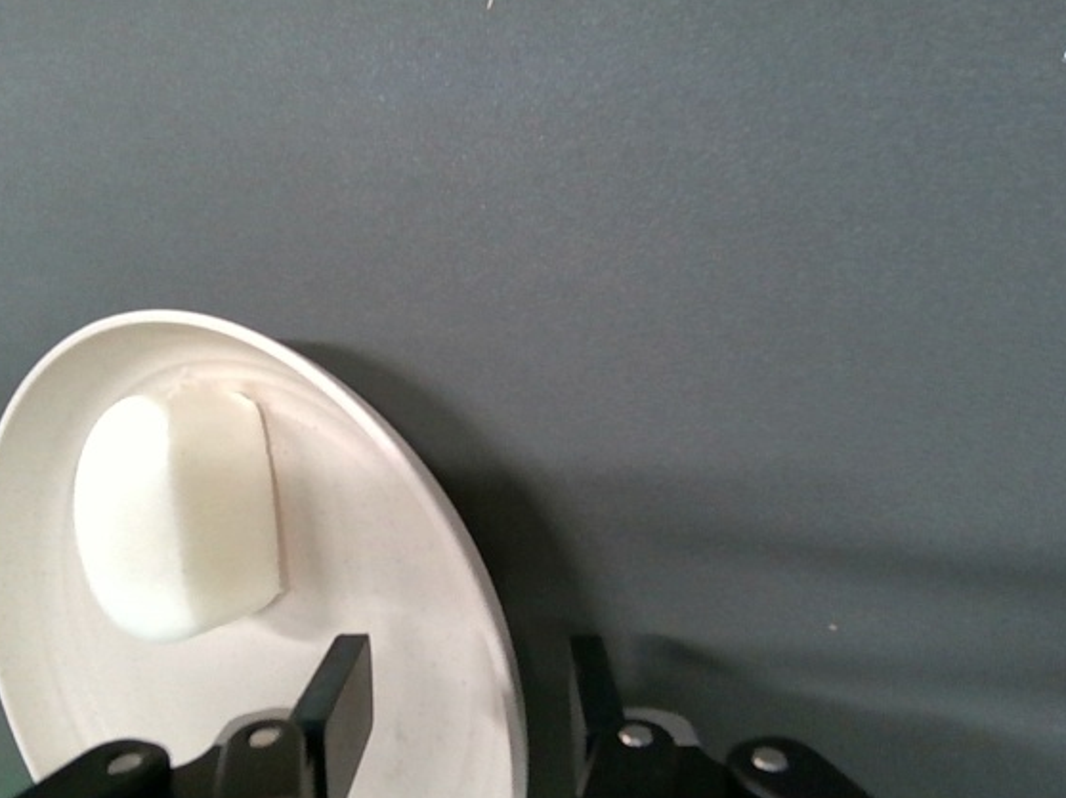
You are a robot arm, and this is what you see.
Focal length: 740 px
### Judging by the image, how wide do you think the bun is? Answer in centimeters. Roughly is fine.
Side to side, the width of the bun is about 5 centimeters.

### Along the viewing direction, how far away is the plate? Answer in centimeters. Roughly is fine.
As far as I can tell, the plate is 18 centimeters from the camera.

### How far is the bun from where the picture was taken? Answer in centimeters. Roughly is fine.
The bun has a depth from the camera of 17 centimeters.

